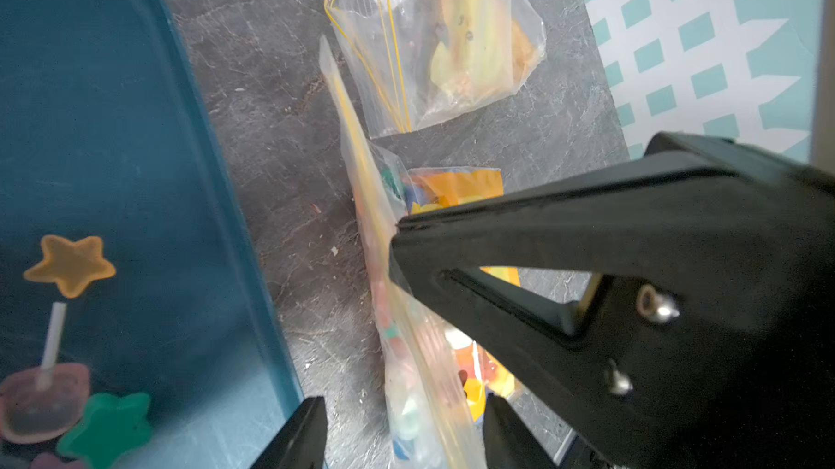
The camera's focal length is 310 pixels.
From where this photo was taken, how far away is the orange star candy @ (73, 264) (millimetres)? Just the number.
112
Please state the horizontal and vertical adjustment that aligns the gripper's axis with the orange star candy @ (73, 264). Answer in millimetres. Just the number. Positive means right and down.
-119, -30
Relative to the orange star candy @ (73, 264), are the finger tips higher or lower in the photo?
lower
